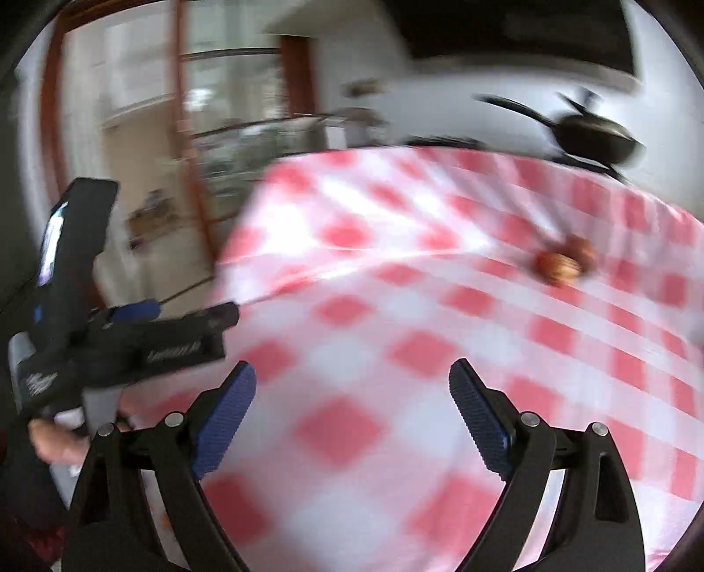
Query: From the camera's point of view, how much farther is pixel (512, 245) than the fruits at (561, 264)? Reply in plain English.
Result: The depth of pixel (512, 245) exceeds that of the fruits at (561, 264) by 0.106 meters.
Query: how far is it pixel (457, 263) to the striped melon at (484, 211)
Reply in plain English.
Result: No striped melon in view, so I can't say.
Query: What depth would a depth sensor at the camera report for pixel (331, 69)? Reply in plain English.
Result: The distance from the camera to pixel (331, 69) comes out to 1.182 meters.
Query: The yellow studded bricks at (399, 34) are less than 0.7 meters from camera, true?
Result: I can't tell, because I don't see any yellow studded bricks.
